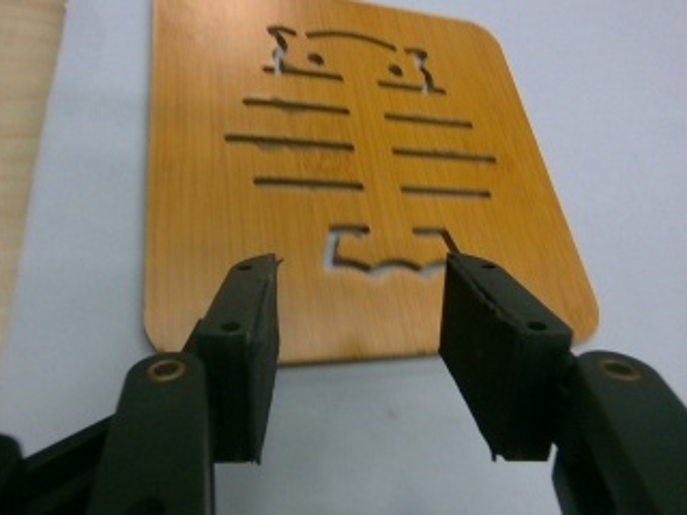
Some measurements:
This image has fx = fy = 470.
Less than 9 cm between the lens and the wooden mat at pixel [357, 177]? Answer: no
Not the pixel distance, the real one: how far is the wooden mat at pixel [357, 177] from pixel [454, 492], in cm? Answer: Straight line: 9.5 cm.
Let me know the depth of pixel [16, 142]. [cm] Answer: Approximately 14.4 cm.
What depth does the camera see pixel [33, 63] at, in cm? Answer: It's roughly 15.8 cm from the lens.
I need the actual distance from pixel [104, 243] to pixel [16, 142], not the on-screen one. [cm] Answer: Close to 5.8 cm.
From this vantage point, how far off is pixel [26, 134], in cm? Answer: I'd say 14.6 cm.
